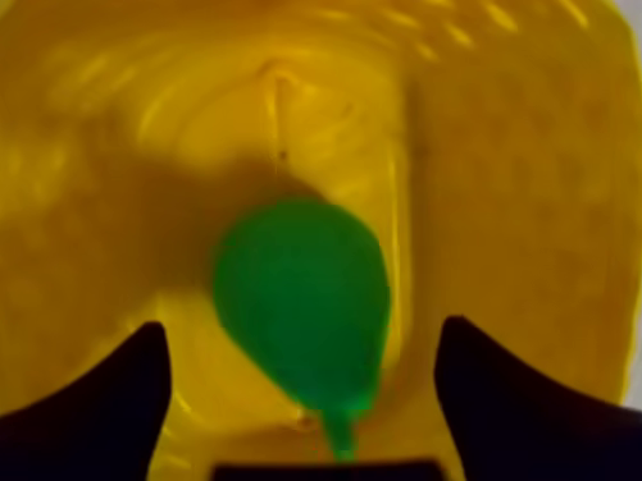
I want to know how far the yellow basket located at (508, 205) is from the camera.
[A] 9 cm
[B] 18 cm
Answer:
B
From the camera, how far is point (91, 197)?
[A] 16 cm
[B] 25 cm
Answer:
A
closer to camera: point (411, 378) or point (497, 175)?
[A] point (411, 378)
[B] point (497, 175)
Answer:
B
